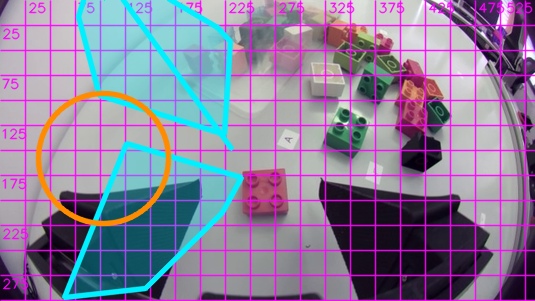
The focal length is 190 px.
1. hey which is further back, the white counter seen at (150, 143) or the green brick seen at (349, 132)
Between the white counter seen at (150, 143) and the green brick seen at (349, 132), the one lying at greater depth is the white counter.
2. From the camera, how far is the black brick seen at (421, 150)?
The camera is separated from the black brick seen at (421, 150) by 11.4 cm.
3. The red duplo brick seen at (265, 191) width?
The red duplo brick seen at (265, 191) is roughly 3.2 cm across.
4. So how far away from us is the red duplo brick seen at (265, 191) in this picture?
The depth of the red duplo brick seen at (265, 191) is 12.8 cm.
